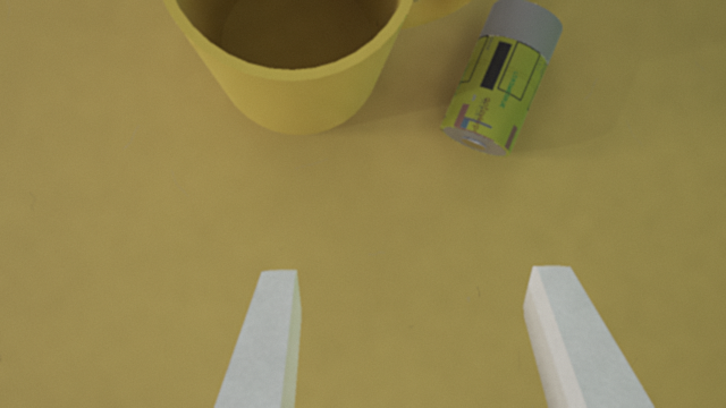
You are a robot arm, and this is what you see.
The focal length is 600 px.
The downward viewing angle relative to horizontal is 85°.
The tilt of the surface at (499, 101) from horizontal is 0°.
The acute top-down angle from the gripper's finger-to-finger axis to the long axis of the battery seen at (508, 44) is 66°.
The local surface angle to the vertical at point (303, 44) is 90°.
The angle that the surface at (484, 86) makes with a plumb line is 61°.
